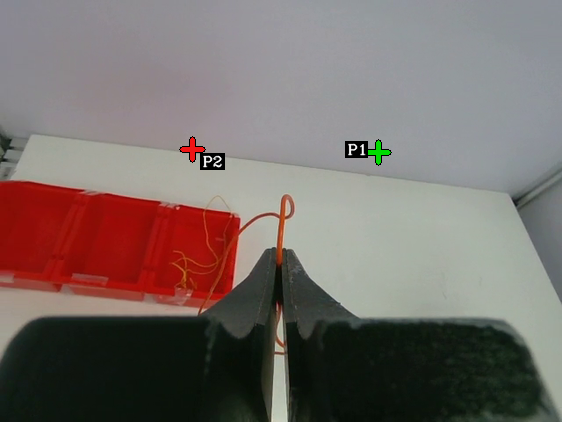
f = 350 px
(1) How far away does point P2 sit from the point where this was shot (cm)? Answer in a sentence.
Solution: Its depth is about 70 cm.
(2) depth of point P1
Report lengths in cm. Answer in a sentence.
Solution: The camera is 73 cm from point P1.
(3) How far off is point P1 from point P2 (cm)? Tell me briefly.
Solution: ~39 cm
